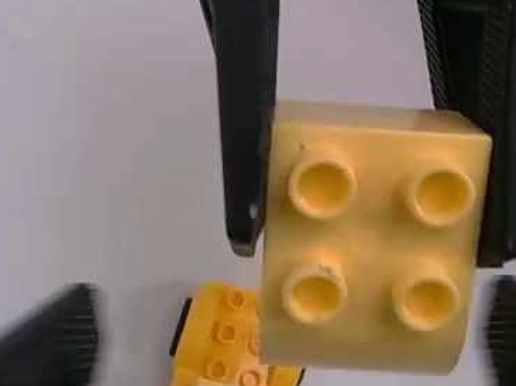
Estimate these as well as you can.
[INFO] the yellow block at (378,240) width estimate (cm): 3
